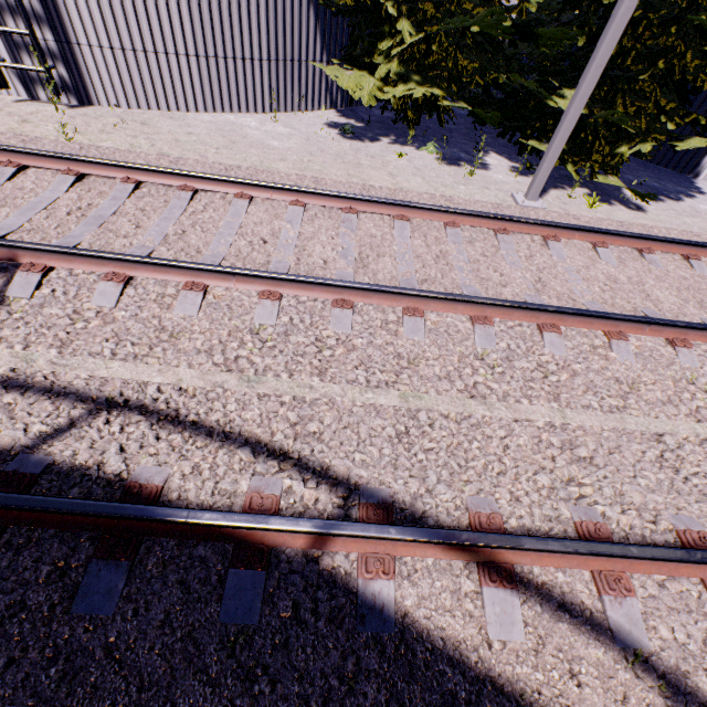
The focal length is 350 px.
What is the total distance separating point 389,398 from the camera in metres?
3.30

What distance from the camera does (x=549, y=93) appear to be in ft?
24.9

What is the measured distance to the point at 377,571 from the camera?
2143 millimetres

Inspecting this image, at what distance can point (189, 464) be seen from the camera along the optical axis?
2502 millimetres

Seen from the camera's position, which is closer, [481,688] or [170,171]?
[481,688]

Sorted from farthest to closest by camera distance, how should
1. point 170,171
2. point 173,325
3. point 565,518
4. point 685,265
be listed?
1. point 685,265
2. point 170,171
3. point 173,325
4. point 565,518

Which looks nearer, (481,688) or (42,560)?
(481,688)

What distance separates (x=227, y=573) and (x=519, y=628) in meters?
1.76

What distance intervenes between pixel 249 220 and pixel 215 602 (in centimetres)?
428

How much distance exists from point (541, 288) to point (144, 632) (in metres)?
5.01

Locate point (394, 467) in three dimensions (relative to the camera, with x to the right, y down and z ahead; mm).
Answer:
(316, 872, 2695)

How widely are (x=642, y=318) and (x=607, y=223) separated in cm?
327

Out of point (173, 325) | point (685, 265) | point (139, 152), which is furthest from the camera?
point (139, 152)

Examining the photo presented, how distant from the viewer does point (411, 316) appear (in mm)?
3773

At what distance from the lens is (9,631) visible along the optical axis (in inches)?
71.8

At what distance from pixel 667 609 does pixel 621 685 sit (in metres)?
0.62

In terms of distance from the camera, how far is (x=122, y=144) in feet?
20.4

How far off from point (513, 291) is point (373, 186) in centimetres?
332

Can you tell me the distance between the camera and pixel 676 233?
6418mm

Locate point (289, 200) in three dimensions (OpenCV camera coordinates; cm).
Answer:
(-92, -222, 514)

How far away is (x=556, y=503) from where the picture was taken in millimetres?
2639

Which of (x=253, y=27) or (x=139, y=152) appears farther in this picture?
(x=253, y=27)

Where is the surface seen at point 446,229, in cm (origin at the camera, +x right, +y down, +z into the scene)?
(137, -182, 519)
